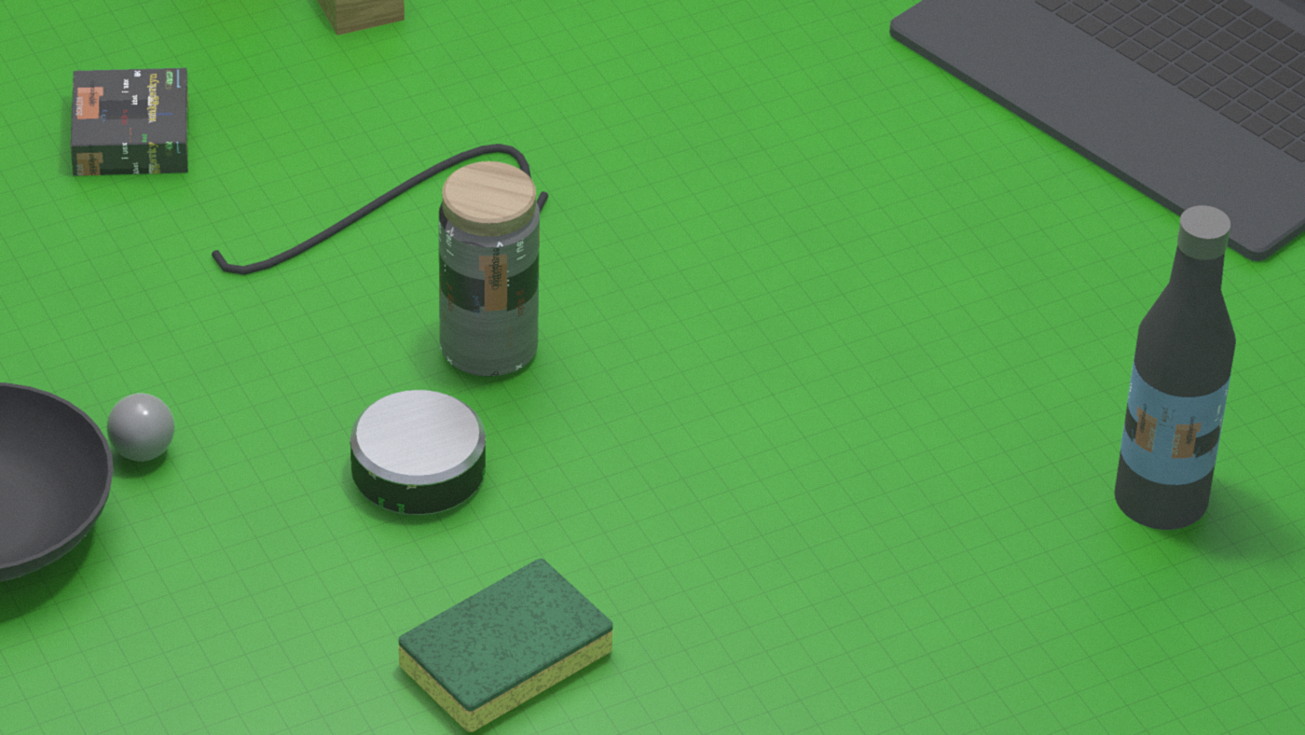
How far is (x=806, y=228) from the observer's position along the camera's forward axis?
9.162 feet

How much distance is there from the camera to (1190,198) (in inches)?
110.60

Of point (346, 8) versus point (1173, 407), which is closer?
point (1173, 407)

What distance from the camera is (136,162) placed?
2806mm

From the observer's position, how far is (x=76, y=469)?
258.0 cm

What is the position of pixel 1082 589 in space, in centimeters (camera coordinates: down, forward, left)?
(13.8, 255.2, -26.7)

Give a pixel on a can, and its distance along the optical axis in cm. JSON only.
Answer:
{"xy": [418, 452], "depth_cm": 257.4}

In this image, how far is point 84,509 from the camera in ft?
8.384

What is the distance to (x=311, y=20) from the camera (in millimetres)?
2942

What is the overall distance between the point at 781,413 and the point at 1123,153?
0.351 meters

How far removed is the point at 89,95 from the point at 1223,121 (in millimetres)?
786

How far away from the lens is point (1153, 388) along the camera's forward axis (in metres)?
2.519

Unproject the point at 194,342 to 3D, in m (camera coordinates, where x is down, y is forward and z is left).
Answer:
(-0.016, 2.692, 0.300)

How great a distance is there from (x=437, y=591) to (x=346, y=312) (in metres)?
0.262

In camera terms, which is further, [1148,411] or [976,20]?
[976,20]

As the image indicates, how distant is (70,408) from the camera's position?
8.477 ft

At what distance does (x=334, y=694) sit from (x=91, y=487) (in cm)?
22.0

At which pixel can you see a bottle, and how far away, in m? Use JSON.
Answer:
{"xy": [1179, 383], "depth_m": 2.507}
